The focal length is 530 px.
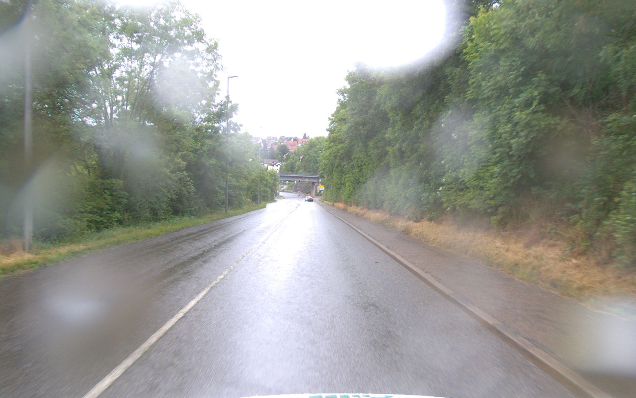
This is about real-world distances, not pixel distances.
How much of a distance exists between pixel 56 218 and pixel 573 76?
14450mm

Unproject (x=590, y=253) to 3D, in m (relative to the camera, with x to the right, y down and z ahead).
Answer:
(5.11, 1.05, 10.21)

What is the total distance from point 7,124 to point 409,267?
10.7 metres

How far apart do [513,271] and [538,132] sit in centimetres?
289

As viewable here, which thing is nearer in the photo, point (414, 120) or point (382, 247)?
point (382, 247)

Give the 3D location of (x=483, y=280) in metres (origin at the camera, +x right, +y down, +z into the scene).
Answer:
(2.93, 1.47, 9.79)

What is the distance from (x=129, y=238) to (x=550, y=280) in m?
12.7

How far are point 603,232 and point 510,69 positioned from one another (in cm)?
513

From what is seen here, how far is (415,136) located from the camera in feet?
87.9

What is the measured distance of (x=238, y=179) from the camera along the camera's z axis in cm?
5251

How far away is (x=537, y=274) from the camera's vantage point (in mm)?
10235

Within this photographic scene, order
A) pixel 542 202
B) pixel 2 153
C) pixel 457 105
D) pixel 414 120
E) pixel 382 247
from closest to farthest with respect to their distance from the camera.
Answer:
pixel 2 153
pixel 542 202
pixel 382 247
pixel 457 105
pixel 414 120

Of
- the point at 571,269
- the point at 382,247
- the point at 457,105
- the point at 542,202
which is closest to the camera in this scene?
the point at 571,269

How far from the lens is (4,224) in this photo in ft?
44.2

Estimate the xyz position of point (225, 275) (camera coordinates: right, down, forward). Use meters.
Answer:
(-1.92, 1.49, 10.47)

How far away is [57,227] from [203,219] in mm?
15539

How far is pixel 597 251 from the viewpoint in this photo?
391 inches

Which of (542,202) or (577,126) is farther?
(542,202)

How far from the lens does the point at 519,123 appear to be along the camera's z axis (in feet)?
43.0

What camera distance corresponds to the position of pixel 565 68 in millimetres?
12616

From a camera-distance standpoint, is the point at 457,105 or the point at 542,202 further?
the point at 457,105

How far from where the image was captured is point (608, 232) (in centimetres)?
958

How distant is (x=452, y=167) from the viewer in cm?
1943
